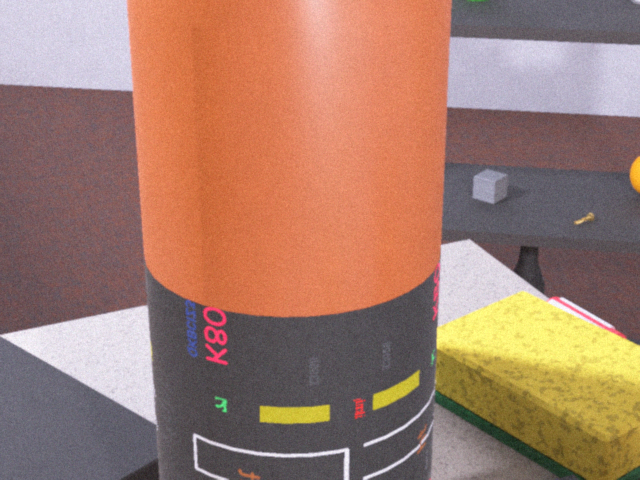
Question: From where this photo was taken, how far away is pixel column 549, row 291 in cm? Tell me briefly.
Answer: About 235.0 centimetres from the camera.

Question: From where this photo was taken, how far away is pixel column 537, row 313 in cm? Tell me briefly.
Answer: About 58.6 centimetres from the camera.

Question: From where this photo was taken, how far away is pixel column 599, row 436 in cm? Tell me briefly.
Answer: About 49.5 centimetres from the camera.

